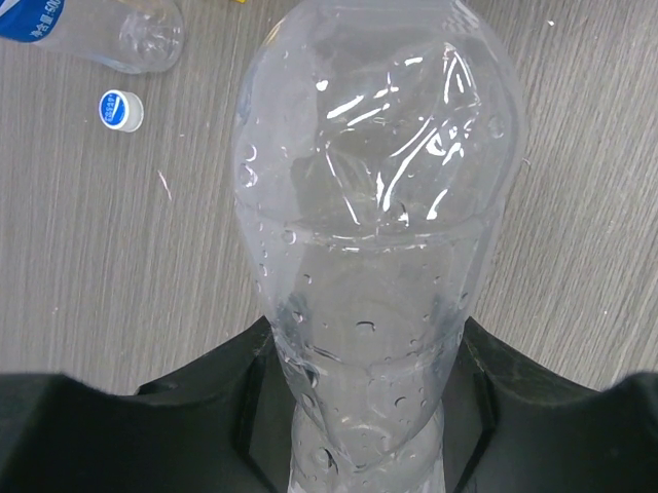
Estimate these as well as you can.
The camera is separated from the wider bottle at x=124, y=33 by 28 cm.
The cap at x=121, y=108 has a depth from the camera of 33 cm.
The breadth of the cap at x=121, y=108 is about 3 cm.
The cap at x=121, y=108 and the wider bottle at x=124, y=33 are 7 cm apart.
